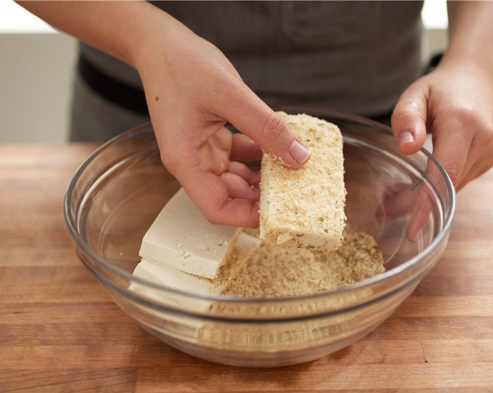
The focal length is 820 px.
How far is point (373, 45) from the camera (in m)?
0.736
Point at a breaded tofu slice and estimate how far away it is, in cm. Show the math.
Position in the image: (305, 190)
Opposite edges: (298, 246), (315, 118)
Apparent span = √((315 − 298)² + (246 − 118)²) = 129 px
Actual span ≈ 8.6 cm
Depth = focal length × actual span / apparent span = 820 × 8.6 / 129 = 54.7 cm
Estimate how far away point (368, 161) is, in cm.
63.9
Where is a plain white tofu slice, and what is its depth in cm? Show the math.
Position in the image: (192, 280)
Opposite edges: (130, 286), (259, 244)
Apparent span = √((259 − 130)² + (286 − 244)²) = 136 px
Actual span ≈ 9.0 cm
Depth = focal length × actual span / apparent span = 820 × 9.0 / 136 = 54.3 cm
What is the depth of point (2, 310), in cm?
57.3
